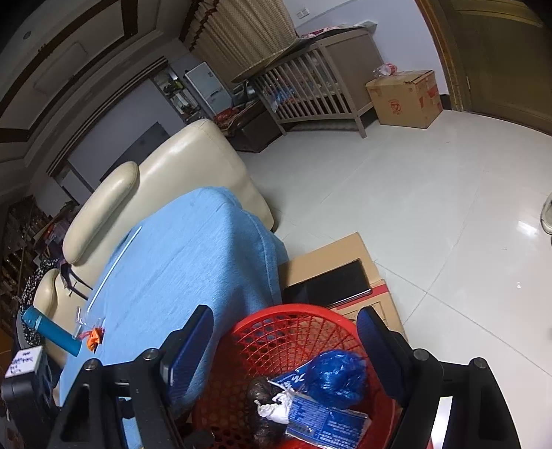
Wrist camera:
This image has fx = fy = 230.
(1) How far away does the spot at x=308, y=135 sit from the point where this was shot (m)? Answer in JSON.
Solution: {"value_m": 2.27}
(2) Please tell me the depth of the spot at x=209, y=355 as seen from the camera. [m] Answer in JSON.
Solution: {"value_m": 0.22}
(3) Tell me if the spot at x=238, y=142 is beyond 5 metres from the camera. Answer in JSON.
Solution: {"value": false}
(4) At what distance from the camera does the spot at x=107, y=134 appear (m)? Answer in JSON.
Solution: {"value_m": 3.42}
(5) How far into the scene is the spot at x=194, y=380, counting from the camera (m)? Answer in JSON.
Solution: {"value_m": 0.19}
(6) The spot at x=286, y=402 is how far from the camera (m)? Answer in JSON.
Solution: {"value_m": 0.21}
